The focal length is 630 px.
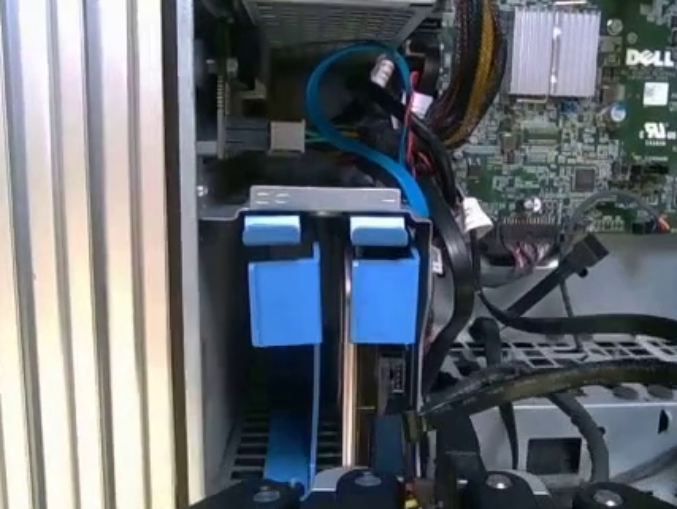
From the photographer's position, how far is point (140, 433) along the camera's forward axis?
0.357 m

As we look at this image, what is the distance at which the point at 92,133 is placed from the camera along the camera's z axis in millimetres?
329

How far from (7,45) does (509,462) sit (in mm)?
312

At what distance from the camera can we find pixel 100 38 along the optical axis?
12.67 inches

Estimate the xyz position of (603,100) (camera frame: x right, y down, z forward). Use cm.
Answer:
(13.5, -7.8, 31.1)

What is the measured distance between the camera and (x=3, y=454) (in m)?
0.356

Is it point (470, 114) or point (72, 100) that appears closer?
point (470, 114)

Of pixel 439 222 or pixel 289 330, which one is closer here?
pixel 289 330

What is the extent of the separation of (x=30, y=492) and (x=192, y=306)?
25.8cm

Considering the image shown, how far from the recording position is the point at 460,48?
0.781 feet

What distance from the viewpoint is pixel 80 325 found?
0.345 meters

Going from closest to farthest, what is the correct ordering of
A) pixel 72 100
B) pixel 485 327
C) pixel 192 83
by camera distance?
pixel 192 83, pixel 485 327, pixel 72 100

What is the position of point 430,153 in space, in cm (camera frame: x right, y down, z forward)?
(3.6, -3.9, 24.0)

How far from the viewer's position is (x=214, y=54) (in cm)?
18.8

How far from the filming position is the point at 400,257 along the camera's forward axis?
0.617ft

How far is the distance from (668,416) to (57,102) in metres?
0.327

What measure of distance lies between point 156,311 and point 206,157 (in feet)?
0.575

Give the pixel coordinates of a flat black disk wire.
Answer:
[625, 325]
